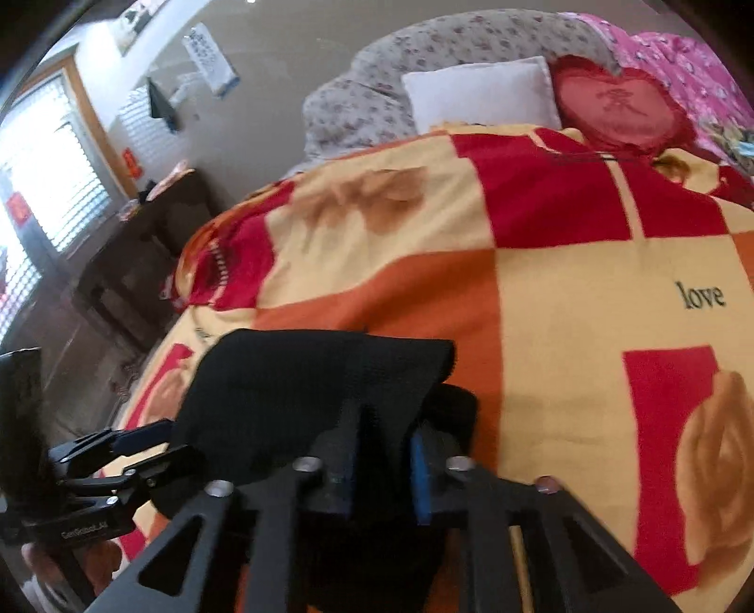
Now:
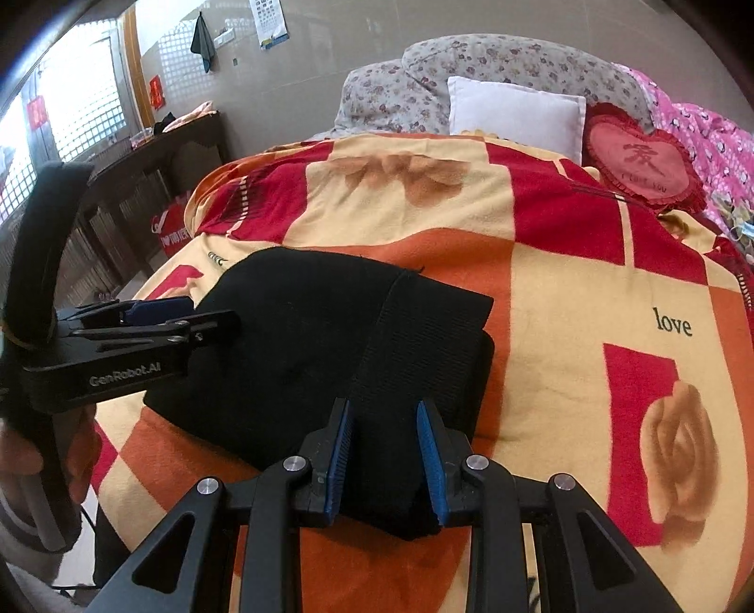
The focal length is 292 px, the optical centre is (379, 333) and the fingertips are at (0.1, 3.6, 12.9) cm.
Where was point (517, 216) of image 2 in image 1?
[491, 216]
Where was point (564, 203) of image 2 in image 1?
[544, 183]
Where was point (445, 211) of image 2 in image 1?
[410, 233]
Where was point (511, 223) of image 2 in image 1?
[485, 227]
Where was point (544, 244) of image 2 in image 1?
[529, 241]
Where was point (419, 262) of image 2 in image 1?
[387, 304]
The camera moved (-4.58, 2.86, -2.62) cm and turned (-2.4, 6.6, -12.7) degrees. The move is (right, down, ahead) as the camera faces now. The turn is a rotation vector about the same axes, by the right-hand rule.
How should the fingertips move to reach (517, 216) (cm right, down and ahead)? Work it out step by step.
Match in image 1: (491, 216)
Lens distortion: too large to triangulate
Estimated depth ≈ 23.8 cm
Right of the camera ≈ 13.0 cm
Down from the camera ≈ -11.1 cm
Offset = (right, down, depth) - fingertips = (13.0, -11.1, 23.8) - (0.1, 3.6, 12.9) = (12.9, -14.7, 10.9) cm
Between the fingers? no
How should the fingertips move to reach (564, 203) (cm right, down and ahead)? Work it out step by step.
Match in image 1: (544, 183)
Lens distortion: too large to triangulate
Estimated depth ≈ 22.8 cm
Right of the camera ≈ 18.6 cm
Down from the camera ≈ -13.0 cm
Offset = (right, down, depth) - fingertips = (18.6, -13.0, 22.8) - (0.1, 3.6, 12.9) = (18.5, -16.6, 9.9) cm
Between the fingers? no
